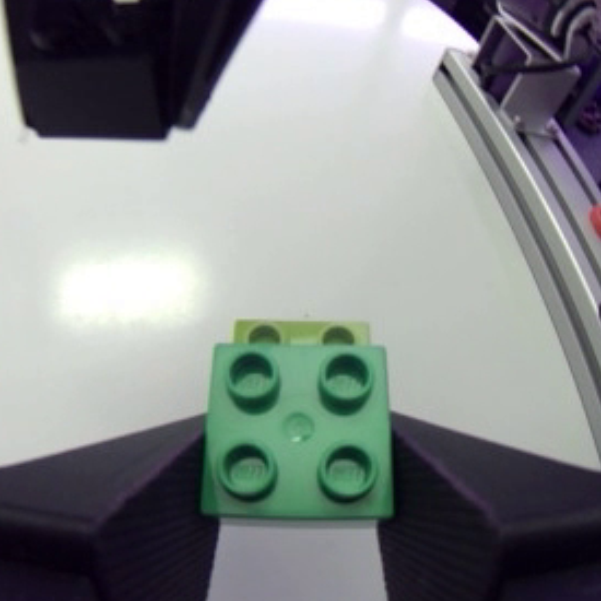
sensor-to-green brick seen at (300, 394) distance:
88 millimetres.
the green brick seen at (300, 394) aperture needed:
33 millimetres.
